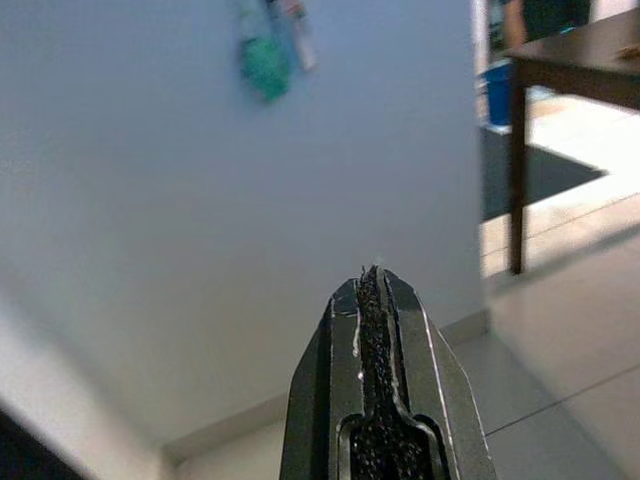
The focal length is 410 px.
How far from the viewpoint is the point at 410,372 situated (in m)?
0.071

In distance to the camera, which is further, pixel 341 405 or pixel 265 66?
pixel 265 66

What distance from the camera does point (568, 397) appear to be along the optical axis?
89.7 centimetres

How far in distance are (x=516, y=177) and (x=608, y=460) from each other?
2.138ft

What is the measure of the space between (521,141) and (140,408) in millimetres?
1056

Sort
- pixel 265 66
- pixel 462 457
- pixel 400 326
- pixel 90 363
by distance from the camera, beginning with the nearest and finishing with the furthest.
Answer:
1. pixel 462 457
2. pixel 400 326
3. pixel 265 66
4. pixel 90 363

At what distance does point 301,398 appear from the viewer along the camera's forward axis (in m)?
0.071

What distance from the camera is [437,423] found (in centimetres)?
6.3

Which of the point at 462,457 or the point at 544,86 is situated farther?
the point at 544,86

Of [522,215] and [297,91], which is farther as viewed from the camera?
[522,215]

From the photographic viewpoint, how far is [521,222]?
1128 mm

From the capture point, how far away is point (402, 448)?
6.2cm

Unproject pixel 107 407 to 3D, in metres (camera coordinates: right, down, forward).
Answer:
(-0.427, 0.336, 0.820)

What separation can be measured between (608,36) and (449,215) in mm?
525

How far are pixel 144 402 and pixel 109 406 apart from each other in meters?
0.067

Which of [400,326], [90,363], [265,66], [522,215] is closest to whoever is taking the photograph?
[400,326]

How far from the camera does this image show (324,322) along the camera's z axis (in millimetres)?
85

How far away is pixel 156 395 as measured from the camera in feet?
2.719

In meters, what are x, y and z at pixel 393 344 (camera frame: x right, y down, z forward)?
(0.014, 0.020, 0.077)

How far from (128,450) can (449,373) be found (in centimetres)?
100.2

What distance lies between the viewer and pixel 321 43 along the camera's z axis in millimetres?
585

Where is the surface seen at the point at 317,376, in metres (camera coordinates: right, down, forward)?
(0.000, 0.024, 0.073)
